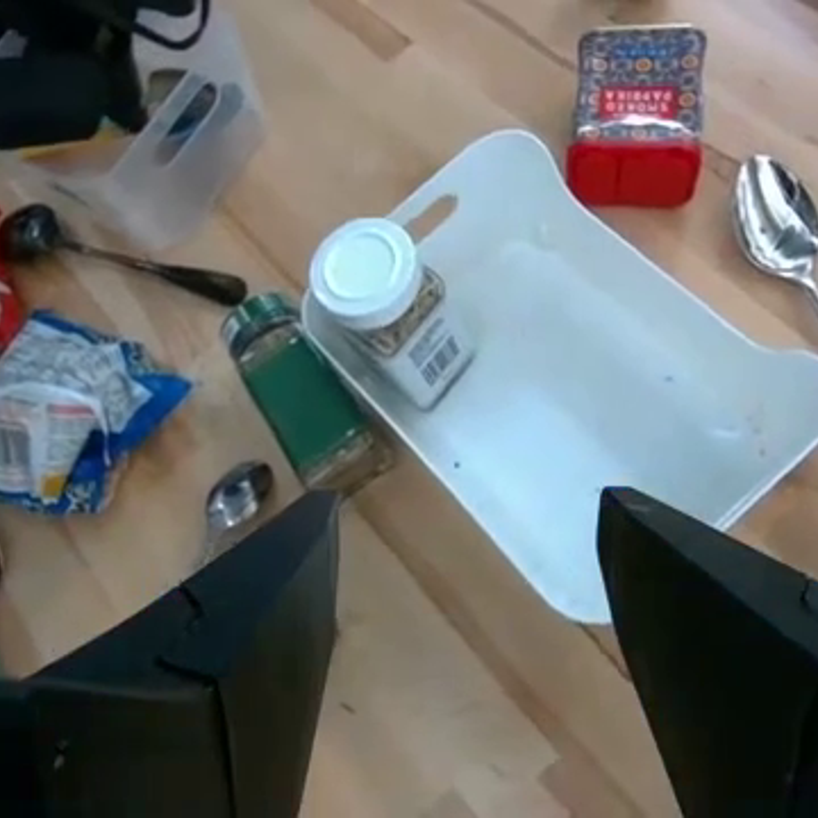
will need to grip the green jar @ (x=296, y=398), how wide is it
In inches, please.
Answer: 1.6 inches.
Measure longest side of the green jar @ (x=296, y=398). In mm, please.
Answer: 114 millimetres.
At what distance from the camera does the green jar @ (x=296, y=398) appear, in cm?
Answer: 36.0 centimetres.
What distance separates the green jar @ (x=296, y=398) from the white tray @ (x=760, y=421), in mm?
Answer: 216 millimetres.
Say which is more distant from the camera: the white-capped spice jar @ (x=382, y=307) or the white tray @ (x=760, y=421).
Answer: The white tray.
